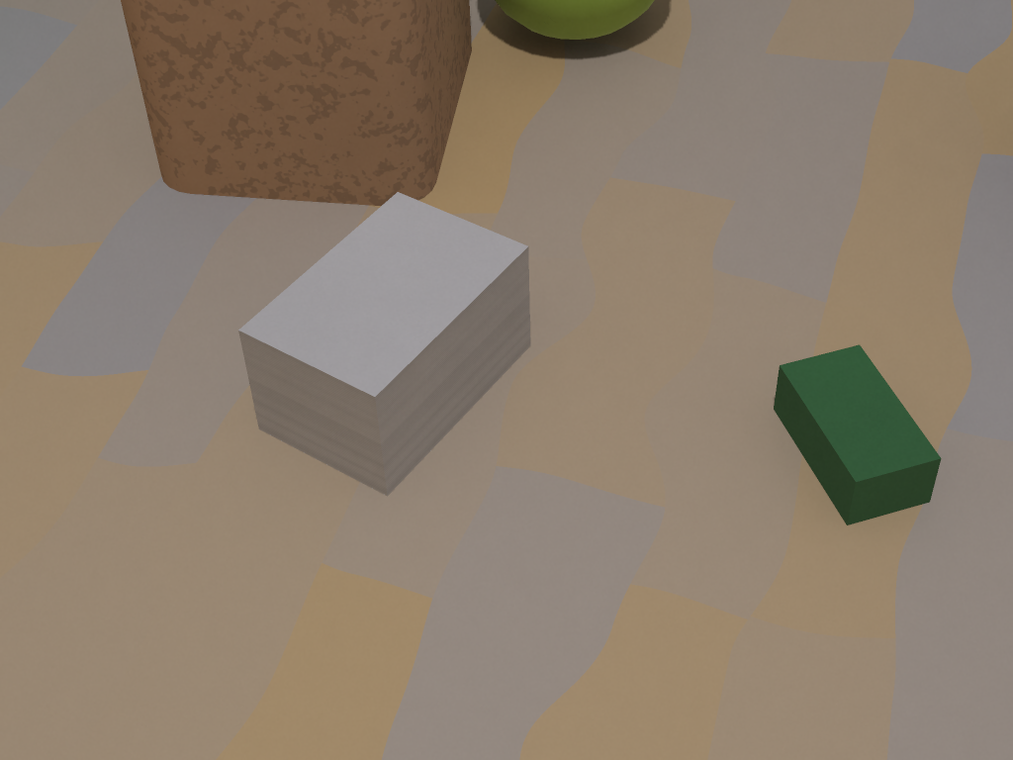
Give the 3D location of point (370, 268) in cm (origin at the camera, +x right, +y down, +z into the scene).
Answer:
(-3.2, -2.6, 35.6)

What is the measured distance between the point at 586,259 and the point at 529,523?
0.301ft

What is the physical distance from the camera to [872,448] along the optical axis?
0.336 m

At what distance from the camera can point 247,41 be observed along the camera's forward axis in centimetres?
39.2

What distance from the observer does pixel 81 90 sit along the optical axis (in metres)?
0.469

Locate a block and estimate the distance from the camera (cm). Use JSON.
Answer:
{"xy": [389, 340], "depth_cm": 33.9}

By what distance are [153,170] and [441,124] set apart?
0.276 ft

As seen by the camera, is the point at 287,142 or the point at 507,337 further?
the point at 287,142

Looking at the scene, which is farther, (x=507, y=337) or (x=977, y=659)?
(x=507, y=337)

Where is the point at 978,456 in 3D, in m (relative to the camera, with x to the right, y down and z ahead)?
(0.109, 0.018, 0.353)

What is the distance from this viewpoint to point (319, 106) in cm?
40.3

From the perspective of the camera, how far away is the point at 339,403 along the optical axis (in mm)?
336

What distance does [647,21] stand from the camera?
0.488 meters

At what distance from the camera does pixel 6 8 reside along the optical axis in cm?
50.4

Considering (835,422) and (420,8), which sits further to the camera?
(420,8)

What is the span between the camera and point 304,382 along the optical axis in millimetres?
340

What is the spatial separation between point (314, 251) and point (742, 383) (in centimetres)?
12.1

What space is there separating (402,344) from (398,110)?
91mm
